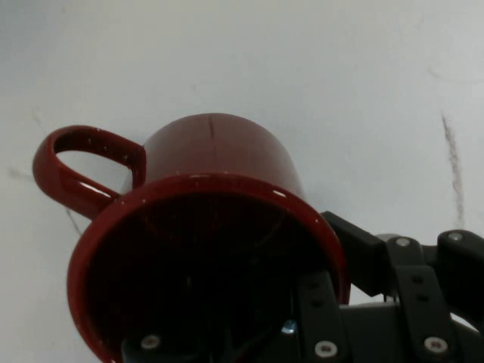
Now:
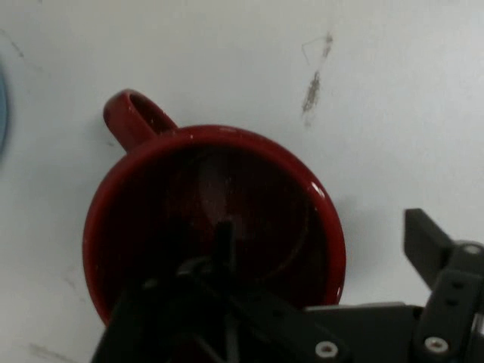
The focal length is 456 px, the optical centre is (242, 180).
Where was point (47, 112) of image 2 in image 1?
out of view
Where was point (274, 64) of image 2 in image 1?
out of view
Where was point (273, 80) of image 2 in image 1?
out of view
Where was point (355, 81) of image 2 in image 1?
out of view
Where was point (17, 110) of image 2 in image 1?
out of view
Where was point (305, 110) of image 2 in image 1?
out of view
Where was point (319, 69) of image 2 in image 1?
out of view
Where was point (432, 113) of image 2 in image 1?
out of view
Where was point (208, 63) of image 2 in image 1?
out of view
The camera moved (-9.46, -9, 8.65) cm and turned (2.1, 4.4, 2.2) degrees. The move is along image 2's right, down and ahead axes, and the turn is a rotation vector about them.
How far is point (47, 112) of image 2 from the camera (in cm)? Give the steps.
Match in image 1: out of view, so can't triangulate
Estimated depth ≈ 26.5 cm
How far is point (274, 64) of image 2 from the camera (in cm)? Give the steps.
Match in image 1: out of view, so can't triangulate
Estimated depth ≈ 25.0 cm
